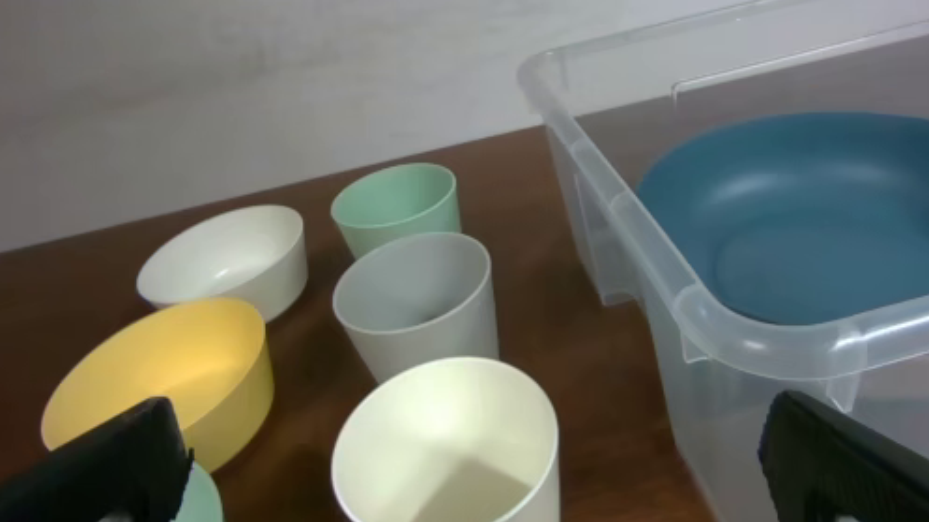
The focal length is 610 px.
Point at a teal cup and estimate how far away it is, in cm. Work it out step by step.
Pixel: (397, 203)
Endpoints: (335, 222), (455, 191)
Size in pixels = √((455 − 335)² + (222 − 191)²) = 124 px
True size ≈ 7.5 cm
Depth = focal length × true size / size in pixels = 610 × 7.5 / 124 = 36.9 cm
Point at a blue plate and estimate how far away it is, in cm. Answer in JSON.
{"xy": [834, 214], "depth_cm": 35.9}
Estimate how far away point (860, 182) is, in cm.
36.1
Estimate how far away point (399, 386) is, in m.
0.23
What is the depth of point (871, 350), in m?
0.14
